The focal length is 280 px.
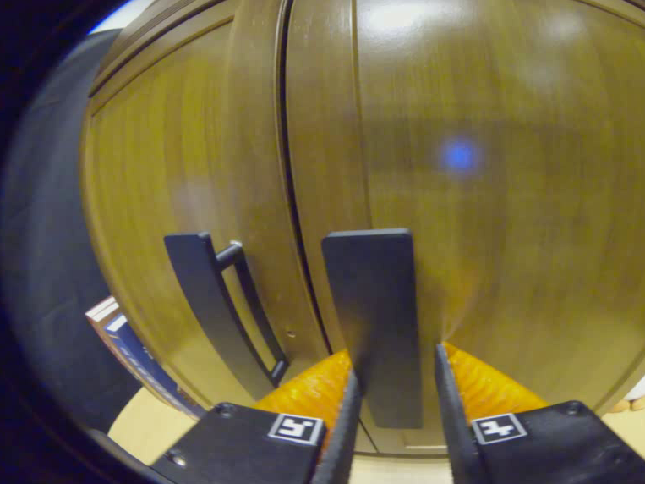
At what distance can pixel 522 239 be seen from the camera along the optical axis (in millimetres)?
91

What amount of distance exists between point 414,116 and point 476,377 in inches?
5.12

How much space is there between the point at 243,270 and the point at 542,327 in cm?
16.9

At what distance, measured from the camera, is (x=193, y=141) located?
0.13 m

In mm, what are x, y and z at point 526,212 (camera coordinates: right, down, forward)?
(82, -14, 87)

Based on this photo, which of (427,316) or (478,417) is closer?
(478,417)

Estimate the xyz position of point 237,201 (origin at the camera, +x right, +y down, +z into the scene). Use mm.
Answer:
(-46, -23, 136)

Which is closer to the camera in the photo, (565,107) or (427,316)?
(565,107)

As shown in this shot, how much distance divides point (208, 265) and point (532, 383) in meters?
0.21

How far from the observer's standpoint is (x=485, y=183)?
89 millimetres

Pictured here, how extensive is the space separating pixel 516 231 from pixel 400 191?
2.12 inches

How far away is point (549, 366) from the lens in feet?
0.35

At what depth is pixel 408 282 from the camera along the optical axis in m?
0.09

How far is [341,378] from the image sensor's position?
11.6cm

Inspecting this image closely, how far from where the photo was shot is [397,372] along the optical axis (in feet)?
0.37

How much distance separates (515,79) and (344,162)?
0.271 ft

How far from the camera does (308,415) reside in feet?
0.28

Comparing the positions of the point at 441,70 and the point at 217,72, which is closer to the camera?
the point at 441,70

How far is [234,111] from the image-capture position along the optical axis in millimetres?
117

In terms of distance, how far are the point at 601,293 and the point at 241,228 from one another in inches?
7.89

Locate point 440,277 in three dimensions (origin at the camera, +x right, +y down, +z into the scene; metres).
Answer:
(0.052, 0.019, 0.112)
